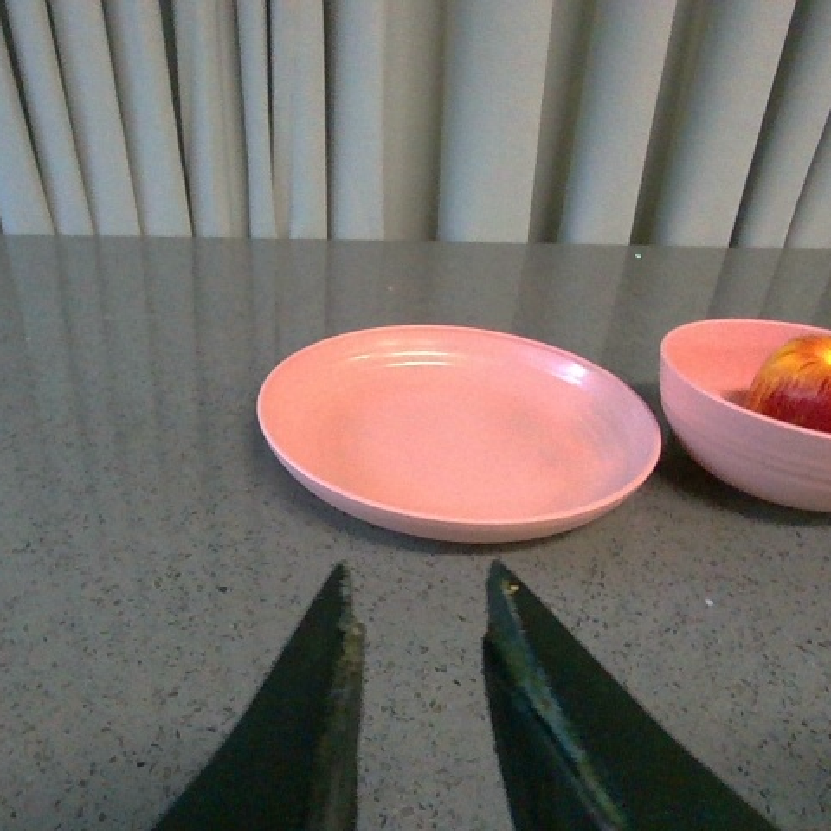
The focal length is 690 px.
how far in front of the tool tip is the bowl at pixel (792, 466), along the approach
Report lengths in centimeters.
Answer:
15.5 cm
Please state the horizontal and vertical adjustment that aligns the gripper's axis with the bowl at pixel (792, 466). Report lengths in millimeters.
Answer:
174 mm to the right and 85 mm down
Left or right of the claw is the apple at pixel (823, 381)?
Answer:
right
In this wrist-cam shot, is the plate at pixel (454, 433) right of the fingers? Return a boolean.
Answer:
true
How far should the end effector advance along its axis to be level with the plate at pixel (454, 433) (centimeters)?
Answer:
23.6 cm
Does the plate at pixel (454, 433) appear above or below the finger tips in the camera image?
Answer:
above
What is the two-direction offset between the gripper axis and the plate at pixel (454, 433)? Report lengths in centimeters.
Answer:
5.0 cm to the right and 11.7 cm down
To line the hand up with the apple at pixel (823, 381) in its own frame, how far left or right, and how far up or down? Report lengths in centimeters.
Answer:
20.3 cm to the right and 6.5 cm down
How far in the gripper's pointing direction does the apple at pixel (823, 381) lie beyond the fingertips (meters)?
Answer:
0.194 m
